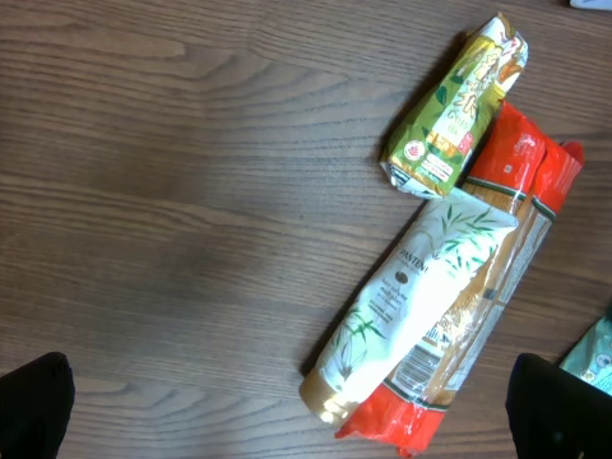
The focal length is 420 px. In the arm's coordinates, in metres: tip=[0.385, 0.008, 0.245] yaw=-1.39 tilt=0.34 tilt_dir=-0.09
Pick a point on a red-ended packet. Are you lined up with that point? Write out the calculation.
Red-ended packet: pixel (527, 167)
Going straight down, the gripper lands at: (252, 232)
Gap right in the image: about 0.202 m
Gap up in the image: about 0.056 m
Image right, in the arm's axes = (cos(yaw), sin(yaw)) = (cos(-1.39), sin(-1.39)) = (0.180, -0.984)
Image up, in the arm's axes = (-sin(yaw), cos(yaw)) = (0.984, 0.180)
Move = gap right * image right + gap up * image up = 0.202 * (0.180, -0.984) + 0.056 * (0.984, 0.180) = (0.091, -0.189) m
Goal = tip + move = (0.385, 0.008) + (0.091, -0.189) = (0.476, -0.181) m
Distance to move = sqrt(0.091^2 + (-0.189)^2) = 0.210 m
Lined up (within 0.02 m)? 0.210 >= 0.02, so no
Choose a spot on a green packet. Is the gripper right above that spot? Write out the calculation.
Green packet: pixel (436, 138)
Going straight down, the gripper lands at: (252, 232)
Gap right in the image: about 0.132 m
Gap up in the image: about 0.076 m
Image right, in the arm's axes = (cos(yaw), sin(yaw)) = (cos(-1.39), sin(-1.39)) = (0.180, -0.984)
Image up, in the arm's axes = (-sin(yaw), cos(yaw)) = (0.984, 0.180)
Move = gap right * image right + gap up * image up = 0.132 * (0.180, -0.984) + 0.076 * (0.984, 0.180) = (0.099, -0.116) m
Goal = tip + move = (0.385, 0.008) + (0.099, -0.116) = (0.484, -0.108) m
Distance to move = sqrt(0.099^2 + (-0.116)^2) = 0.153 m
Lined up (within 0.02 m)? 0.153 >= 0.02, so no
